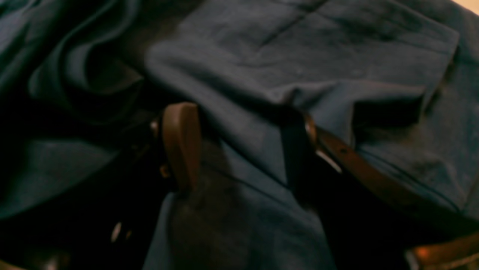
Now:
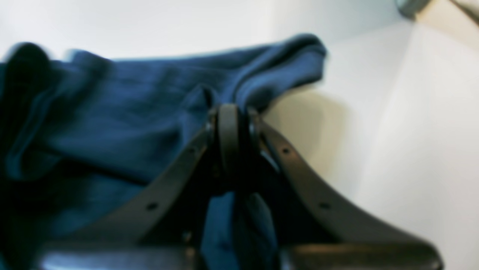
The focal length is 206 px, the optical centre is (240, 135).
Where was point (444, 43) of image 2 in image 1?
out of view
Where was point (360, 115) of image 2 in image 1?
out of view
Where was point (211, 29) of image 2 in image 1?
out of view
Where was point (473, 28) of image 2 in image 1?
out of view
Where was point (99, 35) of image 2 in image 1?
out of view
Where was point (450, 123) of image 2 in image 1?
out of view
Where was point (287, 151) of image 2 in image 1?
on the gripper
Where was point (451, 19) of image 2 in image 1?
out of view
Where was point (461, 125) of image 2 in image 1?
out of view
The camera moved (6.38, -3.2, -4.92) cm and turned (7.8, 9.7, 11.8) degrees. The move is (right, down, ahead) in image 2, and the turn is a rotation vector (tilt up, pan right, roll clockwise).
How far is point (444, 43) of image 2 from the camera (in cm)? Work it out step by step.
In image 1: out of view, so can't triangulate
Depth by eye ≈ 24.9 cm
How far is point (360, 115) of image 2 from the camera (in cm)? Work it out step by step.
In image 1: out of view, so can't triangulate
Depth by eye ≈ 20.4 cm
